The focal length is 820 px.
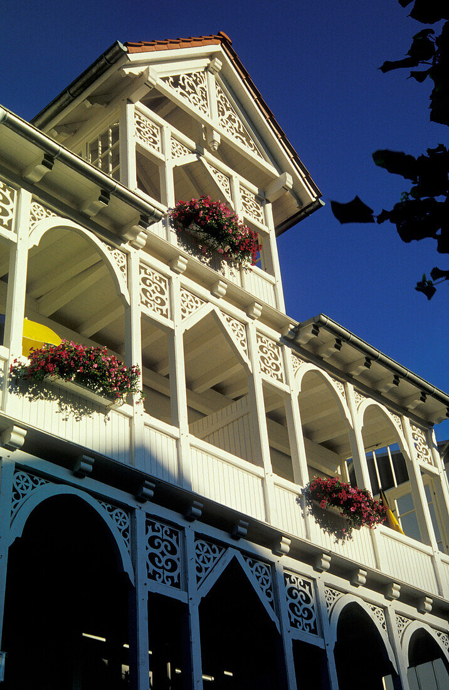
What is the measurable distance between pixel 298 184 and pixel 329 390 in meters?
4.52

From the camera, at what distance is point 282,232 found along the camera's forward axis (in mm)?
17766

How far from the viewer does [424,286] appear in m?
4.19

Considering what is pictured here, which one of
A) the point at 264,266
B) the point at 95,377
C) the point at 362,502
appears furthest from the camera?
the point at 264,266

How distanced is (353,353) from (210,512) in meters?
5.34

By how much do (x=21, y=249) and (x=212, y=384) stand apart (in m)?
6.25

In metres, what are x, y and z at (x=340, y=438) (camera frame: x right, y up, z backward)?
(2.62, -2.11, -18.44)

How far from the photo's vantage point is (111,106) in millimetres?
14328

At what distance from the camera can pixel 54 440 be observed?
916 cm

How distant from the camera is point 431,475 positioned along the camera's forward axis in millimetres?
16078

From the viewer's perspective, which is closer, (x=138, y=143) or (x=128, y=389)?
(x=128, y=389)

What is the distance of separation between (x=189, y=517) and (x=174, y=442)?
102cm

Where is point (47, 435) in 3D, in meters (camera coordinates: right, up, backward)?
(-1.96, -1.00, -9.08)

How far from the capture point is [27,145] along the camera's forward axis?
35.3ft

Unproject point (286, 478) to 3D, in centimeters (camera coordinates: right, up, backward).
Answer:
(127, -271, -1667)

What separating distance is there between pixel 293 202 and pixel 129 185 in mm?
4982

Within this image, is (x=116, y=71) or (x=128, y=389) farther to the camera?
(x=116, y=71)

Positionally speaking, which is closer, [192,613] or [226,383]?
[192,613]

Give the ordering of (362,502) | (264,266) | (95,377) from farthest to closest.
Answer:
(264,266) > (362,502) > (95,377)

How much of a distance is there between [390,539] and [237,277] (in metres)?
5.13

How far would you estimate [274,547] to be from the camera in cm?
1155

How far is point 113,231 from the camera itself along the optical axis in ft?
39.2

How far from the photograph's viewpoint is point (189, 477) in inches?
423
